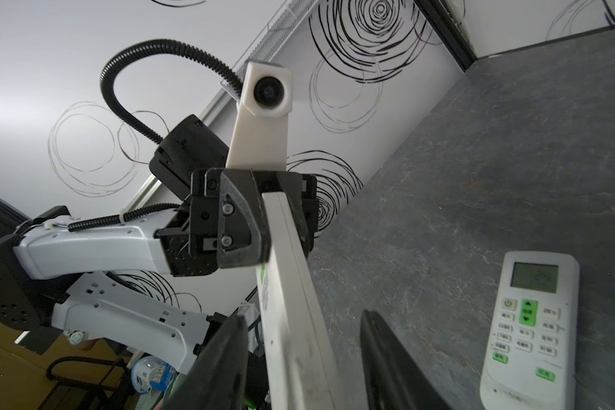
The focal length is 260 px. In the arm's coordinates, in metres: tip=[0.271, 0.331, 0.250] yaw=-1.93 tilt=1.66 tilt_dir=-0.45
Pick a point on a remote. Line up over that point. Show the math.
Remote: at (527, 378)
Where the gripper would land: (299, 325)
Gap right in the image ≈ 0.033 m
Gap up in the image ≈ 0.069 m (measured parallel to the ground, though from here the point appears below the landing spot)
Image right, in the arm's axes = (cos(yaw), sin(yaw)) = (cos(-1.93), sin(-1.93)) = (-0.352, -0.936)
Image up, in the arm's axes = (-sin(yaw), cos(yaw)) = (0.936, -0.352)
Move = gap right · image right + gap up · image up = 0.033 · (-0.352, -0.936) + 0.069 · (0.936, -0.352) = (0.053, -0.055) m
Target = tip + move = (0.271, 0.331) + (0.053, -0.055) = (0.324, 0.276) m
Distance to move = √(0.053² + (-0.055)²) = 0.076 m
Lined up to begin with (within 0.02 m)? 0.076 ≥ 0.02, so no
